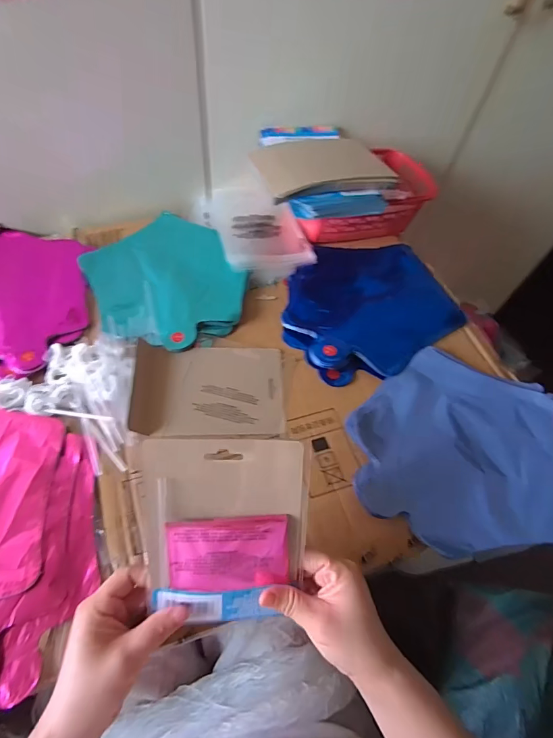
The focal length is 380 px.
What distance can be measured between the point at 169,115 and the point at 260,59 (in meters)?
0.165

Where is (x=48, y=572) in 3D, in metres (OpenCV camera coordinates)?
(-0.206, 0.184, 0.323)

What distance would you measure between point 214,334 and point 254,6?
396 millimetres

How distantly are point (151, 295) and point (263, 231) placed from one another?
0.213m

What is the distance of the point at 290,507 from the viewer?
279 mm

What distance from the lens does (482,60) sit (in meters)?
0.626

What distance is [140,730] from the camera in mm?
375

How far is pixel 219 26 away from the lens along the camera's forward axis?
49.3 centimetres

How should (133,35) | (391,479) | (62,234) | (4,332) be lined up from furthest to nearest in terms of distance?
(62,234) → (133,35) → (4,332) → (391,479)

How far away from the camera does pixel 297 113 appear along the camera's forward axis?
1.992 feet

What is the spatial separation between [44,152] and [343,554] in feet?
2.115

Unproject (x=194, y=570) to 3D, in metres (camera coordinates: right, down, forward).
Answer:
(-0.062, 0.153, 0.276)

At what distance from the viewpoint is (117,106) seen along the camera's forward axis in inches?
22.08

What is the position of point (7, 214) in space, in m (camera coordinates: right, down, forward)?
(-0.400, -0.225, 0.563)

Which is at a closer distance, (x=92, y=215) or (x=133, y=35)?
(x=133, y=35)

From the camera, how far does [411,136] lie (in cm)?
68.4

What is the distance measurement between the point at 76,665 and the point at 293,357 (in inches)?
14.12

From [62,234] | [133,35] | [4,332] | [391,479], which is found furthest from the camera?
[62,234]

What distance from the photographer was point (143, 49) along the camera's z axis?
547mm

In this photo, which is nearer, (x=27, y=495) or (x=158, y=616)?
(x=158, y=616)

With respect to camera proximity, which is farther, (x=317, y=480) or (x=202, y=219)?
(x=202, y=219)

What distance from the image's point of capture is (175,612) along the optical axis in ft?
0.895

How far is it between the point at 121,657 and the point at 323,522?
0.210 metres
